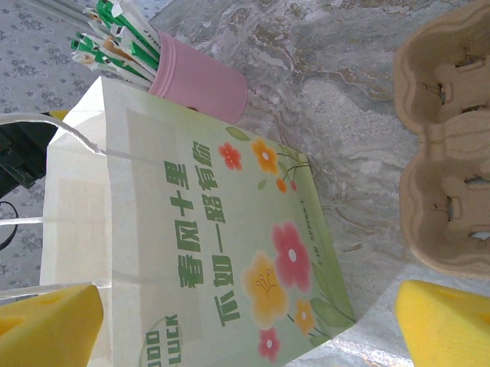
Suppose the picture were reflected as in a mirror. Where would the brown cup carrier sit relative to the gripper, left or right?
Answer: left
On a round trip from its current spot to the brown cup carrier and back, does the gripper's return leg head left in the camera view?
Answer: yes
